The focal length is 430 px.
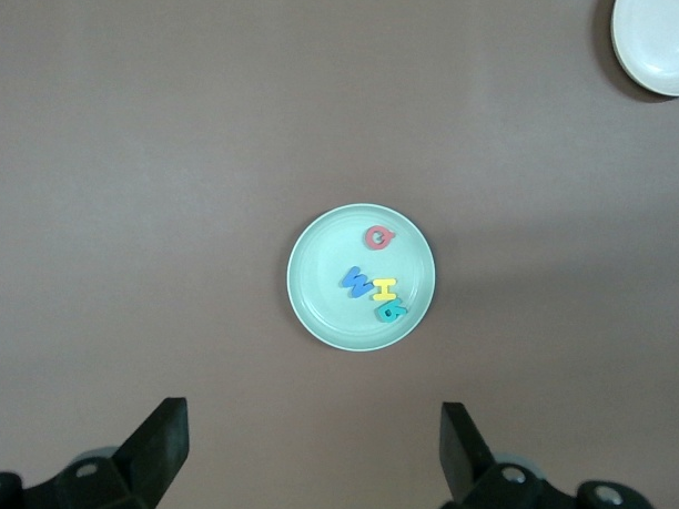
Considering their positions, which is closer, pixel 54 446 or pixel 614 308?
pixel 54 446

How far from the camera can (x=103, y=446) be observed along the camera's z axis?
59.4 centimetres

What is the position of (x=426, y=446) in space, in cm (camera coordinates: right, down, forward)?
(13.0, 28.6, 63.3)

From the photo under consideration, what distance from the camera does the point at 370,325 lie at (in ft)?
1.971

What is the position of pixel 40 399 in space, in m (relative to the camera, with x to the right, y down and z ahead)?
(-0.409, 0.199, 0.582)

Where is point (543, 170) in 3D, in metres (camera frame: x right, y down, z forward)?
(0.289, -0.120, 0.607)

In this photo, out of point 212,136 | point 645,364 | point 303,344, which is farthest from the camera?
point 645,364

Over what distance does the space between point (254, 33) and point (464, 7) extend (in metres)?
0.283

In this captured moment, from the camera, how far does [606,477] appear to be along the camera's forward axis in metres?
0.662

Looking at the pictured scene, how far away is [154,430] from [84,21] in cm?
60.4

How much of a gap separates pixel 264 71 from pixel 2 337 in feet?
1.630

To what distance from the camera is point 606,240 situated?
624 mm

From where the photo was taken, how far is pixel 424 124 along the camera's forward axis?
58.8 centimetres

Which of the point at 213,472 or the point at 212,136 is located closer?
the point at 212,136

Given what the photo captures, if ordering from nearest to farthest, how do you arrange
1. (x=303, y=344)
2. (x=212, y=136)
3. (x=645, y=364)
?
1. (x=212, y=136)
2. (x=303, y=344)
3. (x=645, y=364)

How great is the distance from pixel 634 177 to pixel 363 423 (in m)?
0.532

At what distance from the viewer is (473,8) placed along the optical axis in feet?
1.900

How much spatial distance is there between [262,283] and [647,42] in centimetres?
62.7

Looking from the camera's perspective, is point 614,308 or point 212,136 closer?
point 212,136

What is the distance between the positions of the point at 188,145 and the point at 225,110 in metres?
0.068

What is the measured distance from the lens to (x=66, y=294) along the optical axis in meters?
0.572

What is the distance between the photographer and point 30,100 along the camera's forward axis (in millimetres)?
546

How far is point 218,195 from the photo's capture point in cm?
57.5
